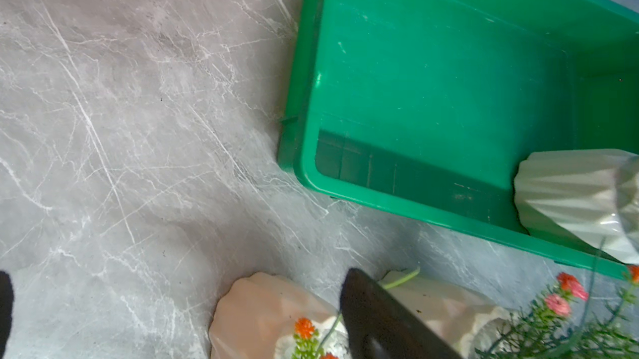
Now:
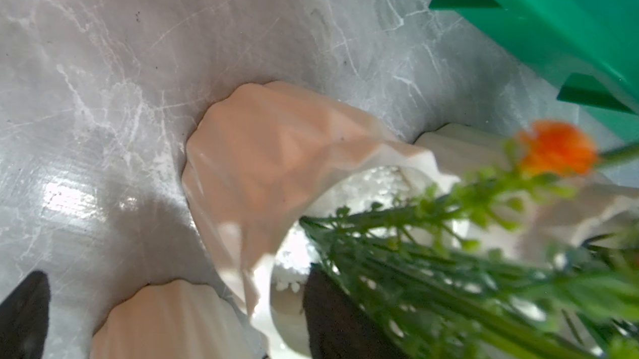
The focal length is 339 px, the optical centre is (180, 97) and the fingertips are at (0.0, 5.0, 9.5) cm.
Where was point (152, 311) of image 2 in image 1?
out of view
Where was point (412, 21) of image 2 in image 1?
[333, 209]
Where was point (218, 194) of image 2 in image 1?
out of view
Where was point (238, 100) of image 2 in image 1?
[233, 294]
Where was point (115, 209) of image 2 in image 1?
out of view
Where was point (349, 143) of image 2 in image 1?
[293, 319]
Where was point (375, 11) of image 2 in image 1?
[307, 209]
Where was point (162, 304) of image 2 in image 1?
out of view
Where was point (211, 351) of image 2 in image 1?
out of view
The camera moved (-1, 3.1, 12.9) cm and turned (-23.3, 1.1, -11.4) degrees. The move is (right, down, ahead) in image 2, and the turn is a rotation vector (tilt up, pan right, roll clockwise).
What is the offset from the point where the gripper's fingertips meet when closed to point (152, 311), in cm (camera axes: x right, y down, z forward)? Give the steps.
Match in image 1: out of view, so can't triangulate
Depth ≈ 17.5 cm
Right of the camera ≈ -1.4 cm
Down from the camera ≈ 10.4 cm
From the fingertips = (right, down, depth) - fingertips = (-1.4, 10.4, 17.5) - (0.0, 5.0, 9.5) = (-1.4, 5.4, 8.0) cm
Between the fingers? no
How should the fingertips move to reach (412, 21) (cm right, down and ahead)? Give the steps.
Match in image 1: (333, 209)
Lens distortion: small
Corrected for the turn = (333, 209) rotated by (23.3, -1.1, 11.4) degrees = (306, 93)
Disparity in x = 306 - 412 = -106 px
Pixels from centre = 306 - 180 = 126 px
Depth = (focal length × move right - pixels from centre × move ahead) / disparity = (339 × (-1) - 126 × 12.9) / (-106) = (-339 - 1625.4) / (-106) = -1964.4 / (-106) = 18.5 cm
Right of the camera ≈ 12.7 cm
Down from the camera ≈ -3.9 cm
From the fingertips = (right, down, depth) - fingertips = (12.7, -3.9, 18.5) - (0.0, 5.0, 9.5) = (12.7, -8.9, 9.0) cm
Between the fingers? no
